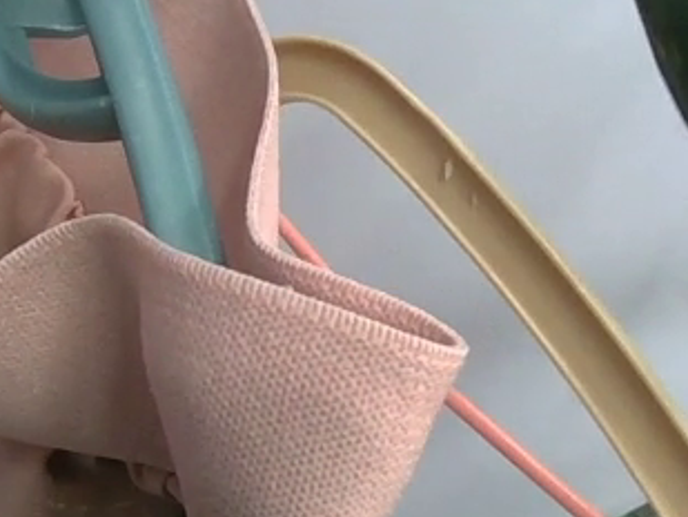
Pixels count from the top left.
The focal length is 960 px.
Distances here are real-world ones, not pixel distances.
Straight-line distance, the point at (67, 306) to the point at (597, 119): 557 millimeters.
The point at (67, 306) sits 110 millimeters from the camera.
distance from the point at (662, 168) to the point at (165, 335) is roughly 594 millimeters
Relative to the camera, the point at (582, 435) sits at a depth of 769 millimeters.
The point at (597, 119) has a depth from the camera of 624 millimeters.
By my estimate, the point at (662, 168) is 639 millimeters from the camera.
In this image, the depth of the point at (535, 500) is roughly 812 millimeters.
